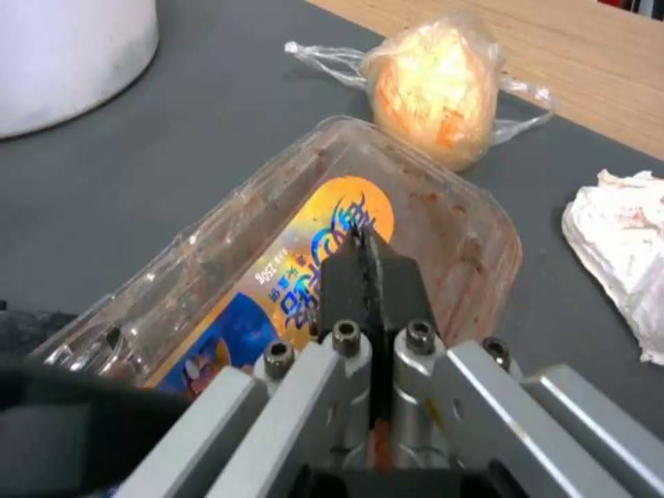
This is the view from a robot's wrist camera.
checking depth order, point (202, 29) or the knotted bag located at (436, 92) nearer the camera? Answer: knotted bag located at (436, 92)
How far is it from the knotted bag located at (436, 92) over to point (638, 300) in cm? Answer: 12.8
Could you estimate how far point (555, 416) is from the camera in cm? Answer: 6.8
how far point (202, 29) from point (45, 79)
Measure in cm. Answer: 14.3
